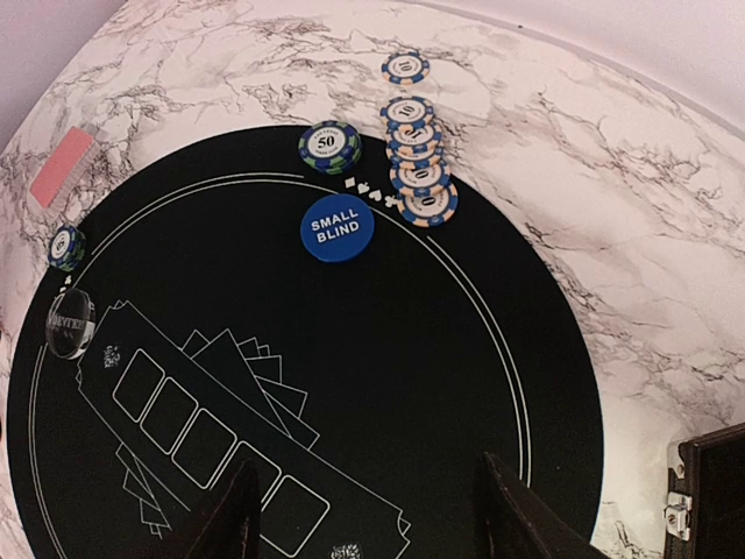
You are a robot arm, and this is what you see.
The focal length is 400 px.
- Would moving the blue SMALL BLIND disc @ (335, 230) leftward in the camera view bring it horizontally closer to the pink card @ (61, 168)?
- Yes.
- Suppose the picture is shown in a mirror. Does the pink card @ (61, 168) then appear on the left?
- No.
